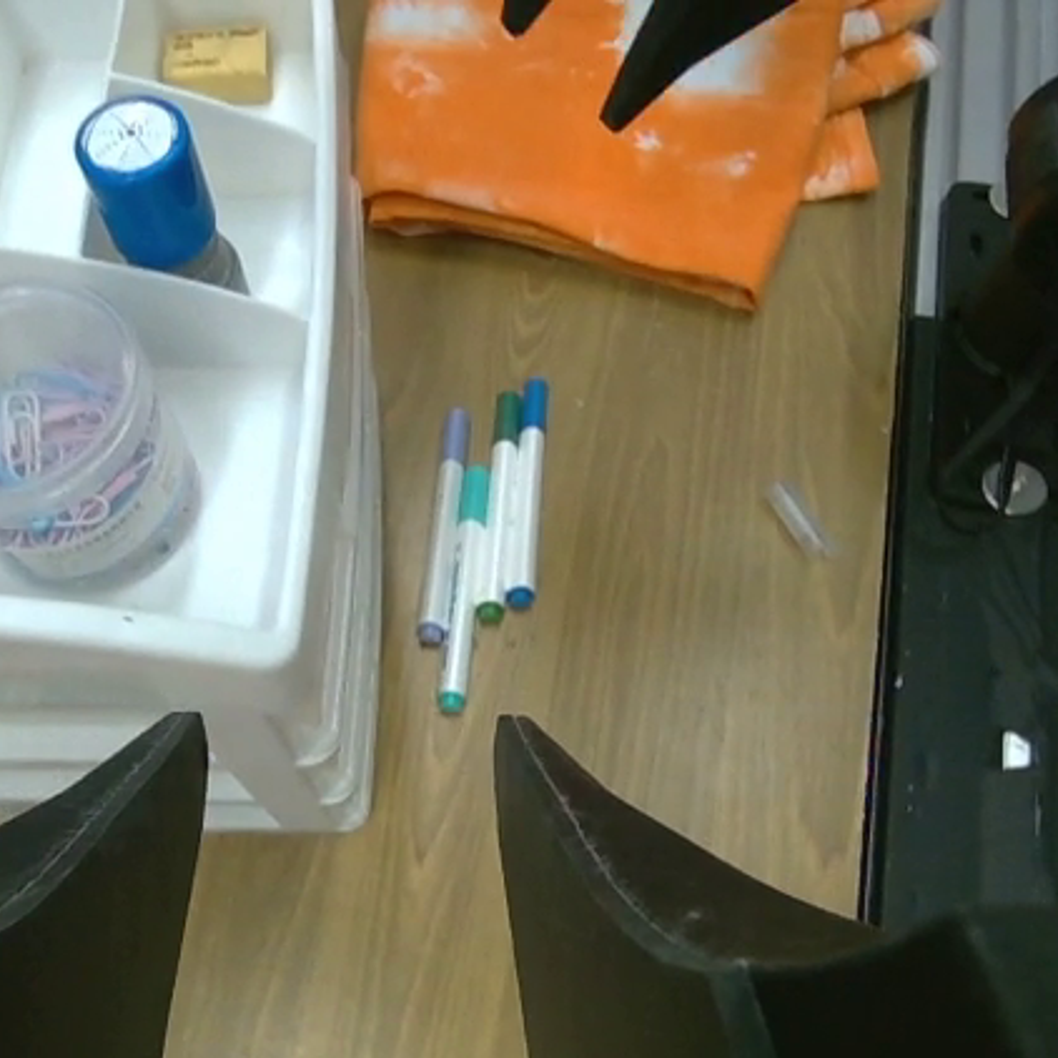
Operator: I need the width of the blue cap at (136, 144).
Robot: Something like 2.6 centimetres.
Operator: What distance separates the orange cloth at (487, 139) from the camera?
Robot: Close to 52.7 centimetres.
Operator: Please compute the straight-line distance between the orange cloth at (487, 139) and the blue cap at (136, 144).
Robot: roughly 35.3 centimetres
